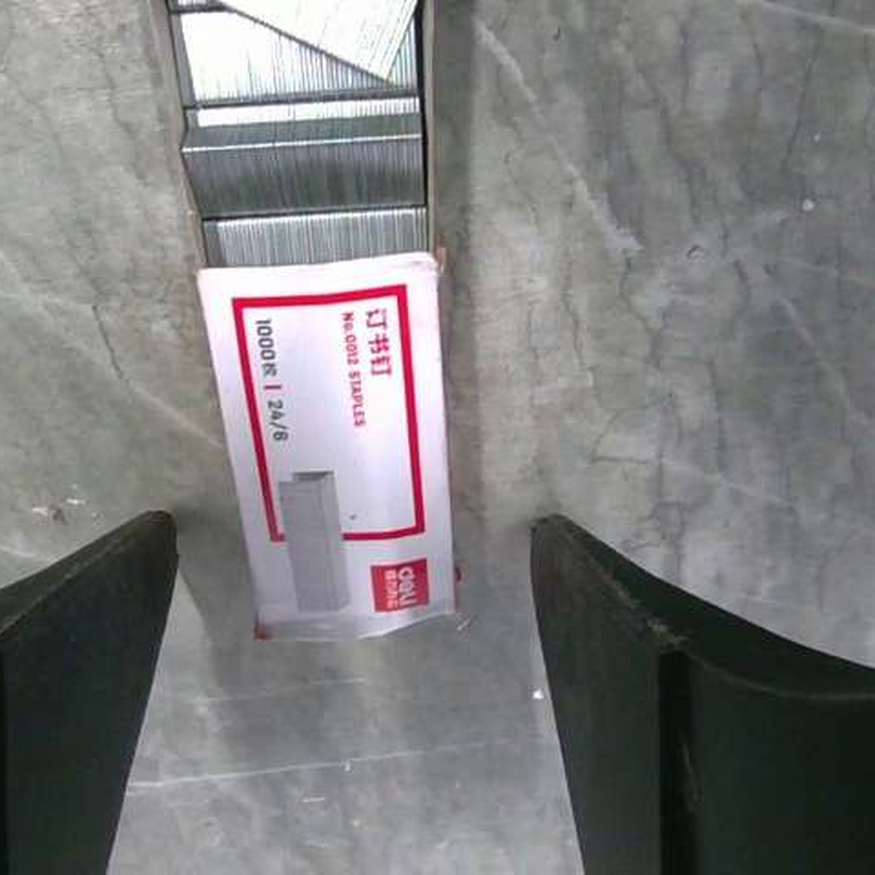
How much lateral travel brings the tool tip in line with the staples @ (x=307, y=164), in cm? Left 0.6 cm.
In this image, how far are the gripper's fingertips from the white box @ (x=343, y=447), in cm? 2.8 cm.
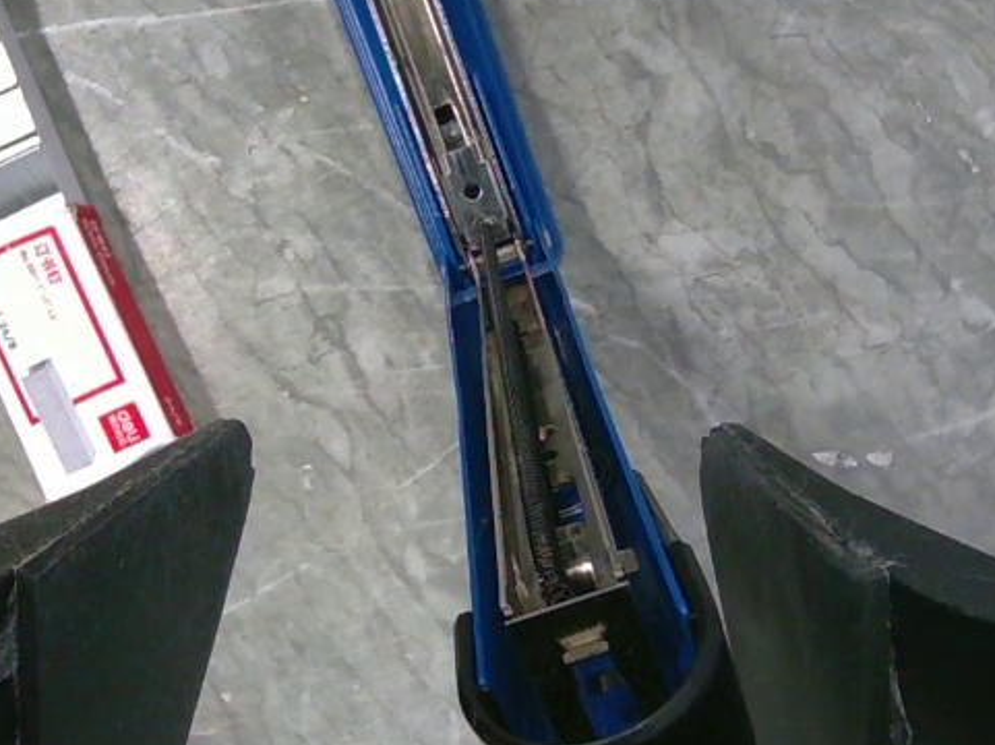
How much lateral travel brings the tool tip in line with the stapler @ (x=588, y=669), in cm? Right 1.5 cm.
